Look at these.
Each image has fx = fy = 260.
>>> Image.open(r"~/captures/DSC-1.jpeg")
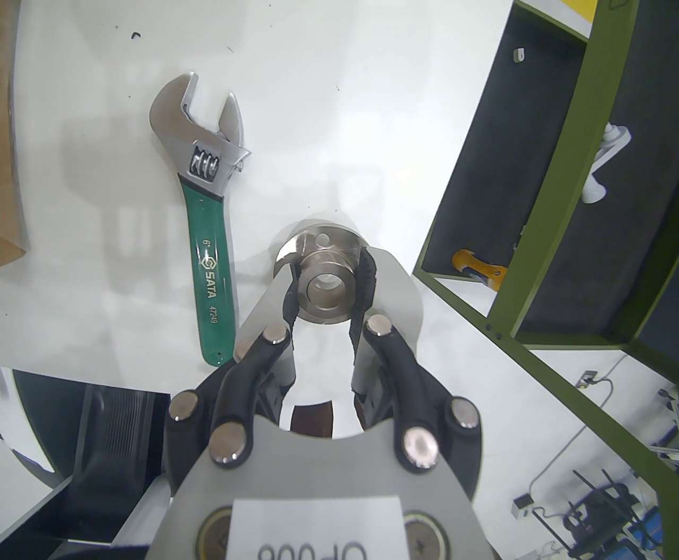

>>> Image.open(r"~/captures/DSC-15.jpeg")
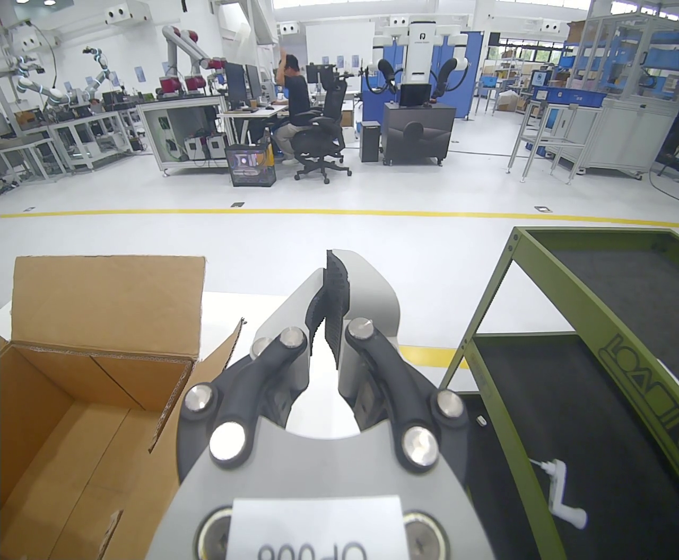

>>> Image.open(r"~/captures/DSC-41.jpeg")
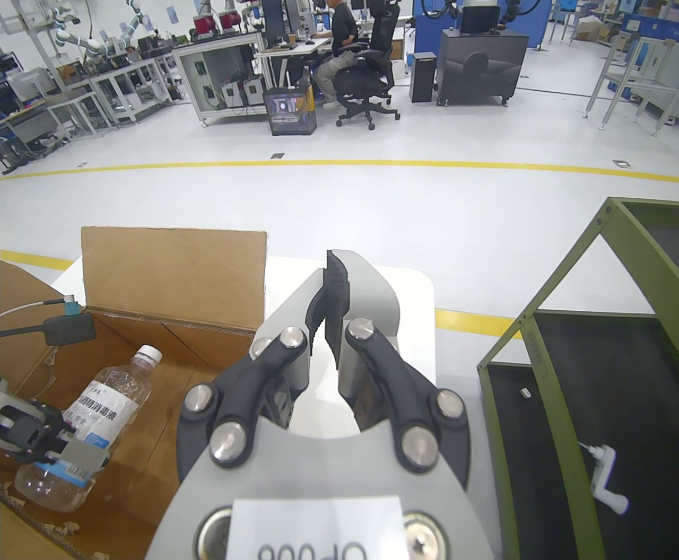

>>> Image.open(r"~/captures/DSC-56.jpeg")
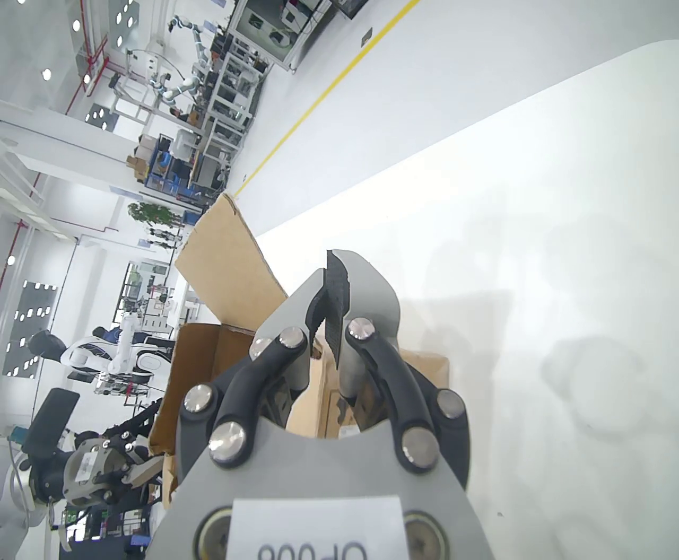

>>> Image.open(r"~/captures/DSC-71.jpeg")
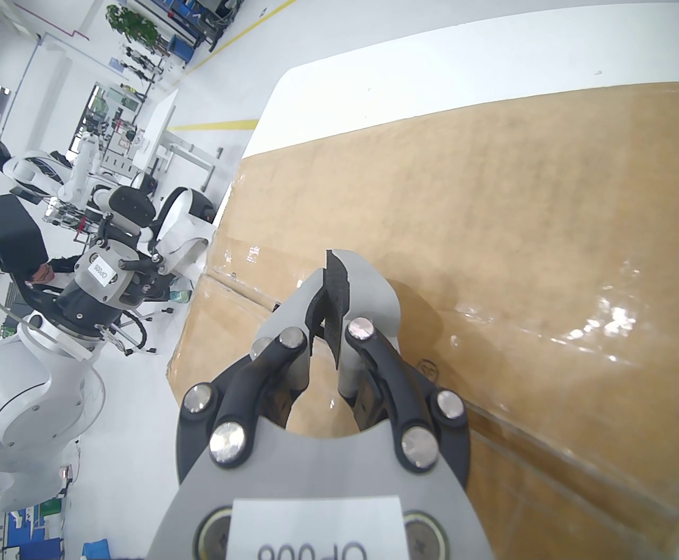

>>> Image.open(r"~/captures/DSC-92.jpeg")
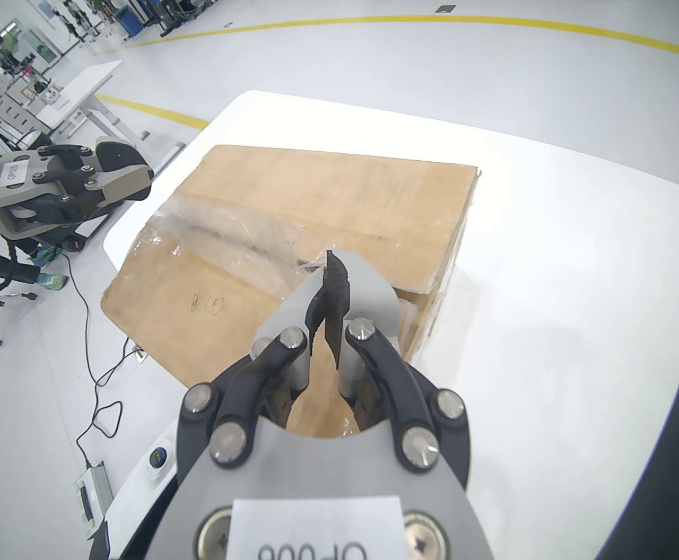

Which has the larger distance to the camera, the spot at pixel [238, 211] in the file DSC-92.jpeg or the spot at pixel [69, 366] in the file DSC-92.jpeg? Farther: the spot at pixel [69, 366] in the file DSC-92.jpeg
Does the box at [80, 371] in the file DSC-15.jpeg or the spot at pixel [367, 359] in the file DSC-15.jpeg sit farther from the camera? The box at [80, 371] in the file DSC-15.jpeg is further away.
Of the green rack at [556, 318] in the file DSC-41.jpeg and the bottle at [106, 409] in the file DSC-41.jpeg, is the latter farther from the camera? no
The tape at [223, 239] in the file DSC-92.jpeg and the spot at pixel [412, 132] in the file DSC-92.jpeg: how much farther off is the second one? By about 199 millimetres.
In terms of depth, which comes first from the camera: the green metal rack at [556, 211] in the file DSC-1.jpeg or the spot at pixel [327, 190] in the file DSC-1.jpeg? Looks like the spot at pixel [327, 190] in the file DSC-1.jpeg.
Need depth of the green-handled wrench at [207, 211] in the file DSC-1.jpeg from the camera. Estimated at 128 millimetres.
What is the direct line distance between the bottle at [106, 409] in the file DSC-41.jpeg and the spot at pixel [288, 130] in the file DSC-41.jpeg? approx 3001 millimetres
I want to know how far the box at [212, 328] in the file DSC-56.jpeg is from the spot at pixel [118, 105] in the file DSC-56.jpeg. About 7112 millimetres, straight-line.
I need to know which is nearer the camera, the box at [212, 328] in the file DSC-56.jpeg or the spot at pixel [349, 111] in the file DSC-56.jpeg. The nearer one is the box at [212, 328] in the file DSC-56.jpeg.
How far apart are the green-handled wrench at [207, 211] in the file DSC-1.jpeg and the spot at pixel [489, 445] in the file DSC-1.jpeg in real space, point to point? Estimated: 1810 millimetres.
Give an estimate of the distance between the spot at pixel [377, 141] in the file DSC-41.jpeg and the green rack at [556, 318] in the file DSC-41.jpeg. roughly 2278 millimetres
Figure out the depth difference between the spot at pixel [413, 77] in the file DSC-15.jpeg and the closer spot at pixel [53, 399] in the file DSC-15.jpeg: That's about 2416 millimetres.
